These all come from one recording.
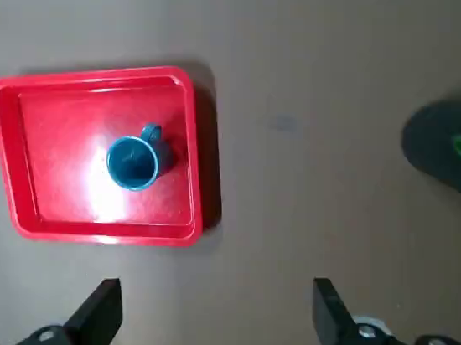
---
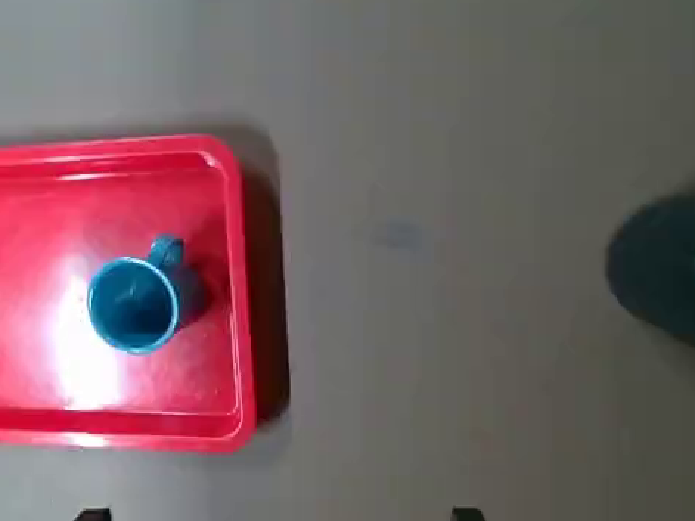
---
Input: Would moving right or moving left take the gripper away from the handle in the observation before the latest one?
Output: right
